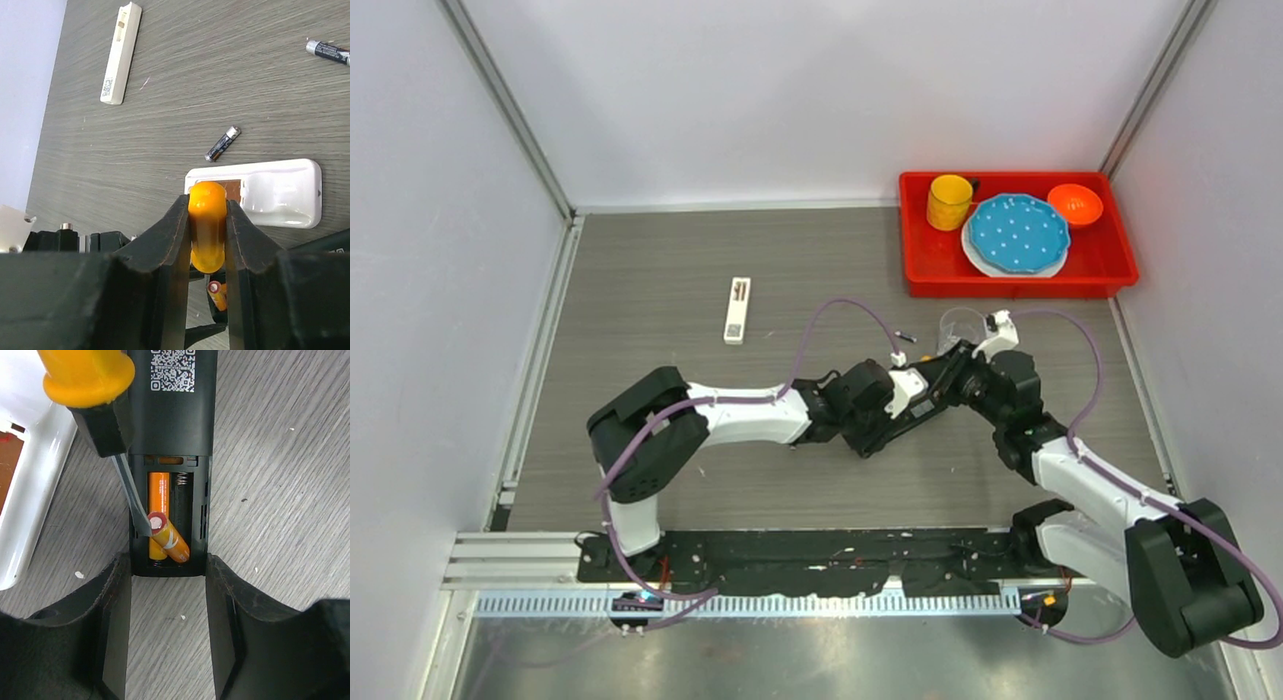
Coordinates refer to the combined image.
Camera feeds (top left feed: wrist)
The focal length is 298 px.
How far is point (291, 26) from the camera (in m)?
0.251
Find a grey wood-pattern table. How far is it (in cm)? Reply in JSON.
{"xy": [273, 92], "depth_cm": 25.4}
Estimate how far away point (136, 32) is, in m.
0.434
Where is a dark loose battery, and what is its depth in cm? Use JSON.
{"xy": [222, 143], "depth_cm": 27.5}
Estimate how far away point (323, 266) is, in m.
0.033
